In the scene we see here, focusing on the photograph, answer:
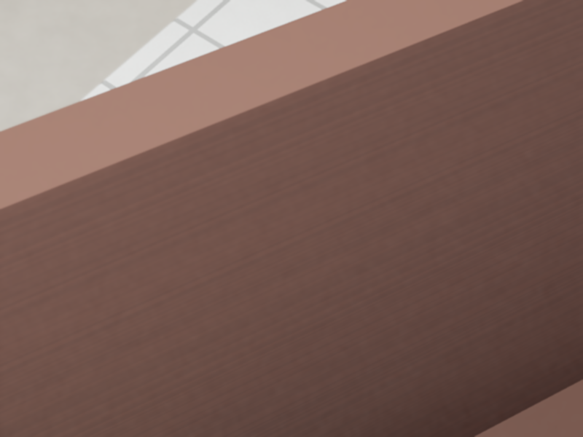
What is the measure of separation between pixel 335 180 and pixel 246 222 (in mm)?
18

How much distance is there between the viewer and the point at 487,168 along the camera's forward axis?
8.79 inches

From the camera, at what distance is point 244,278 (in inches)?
8.19

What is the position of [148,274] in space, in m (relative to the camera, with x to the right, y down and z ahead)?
(-0.025, 0.010, 0.190)

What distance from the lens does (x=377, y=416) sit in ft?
1.00

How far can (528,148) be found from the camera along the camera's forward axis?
0.23 m

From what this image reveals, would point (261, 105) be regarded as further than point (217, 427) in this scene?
No

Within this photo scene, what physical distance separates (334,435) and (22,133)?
0.16 meters

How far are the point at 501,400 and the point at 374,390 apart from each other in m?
0.08

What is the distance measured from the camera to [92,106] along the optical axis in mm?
168

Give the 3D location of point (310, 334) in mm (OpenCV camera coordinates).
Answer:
(4, 26, 242)

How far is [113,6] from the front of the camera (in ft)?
5.72

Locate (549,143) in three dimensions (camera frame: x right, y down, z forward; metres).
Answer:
(0.054, -0.016, 0.228)

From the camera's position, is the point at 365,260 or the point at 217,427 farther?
the point at 217,427

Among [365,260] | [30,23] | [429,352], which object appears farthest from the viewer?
[30,23]

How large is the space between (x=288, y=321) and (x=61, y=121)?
83 millimetres

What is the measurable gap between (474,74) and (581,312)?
15.2 cm

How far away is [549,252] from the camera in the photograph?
0.28 m

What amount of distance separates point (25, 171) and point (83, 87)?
4.994ft

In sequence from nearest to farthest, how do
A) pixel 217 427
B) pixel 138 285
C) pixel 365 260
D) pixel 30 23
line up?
pixel 138 285 < pixel 365 260 < pixel 217 427 < pixel 30 23

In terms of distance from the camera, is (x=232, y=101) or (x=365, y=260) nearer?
(x=232, y=101)

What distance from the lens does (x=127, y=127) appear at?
166 millimetres

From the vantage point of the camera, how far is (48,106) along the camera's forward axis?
1.62 metres
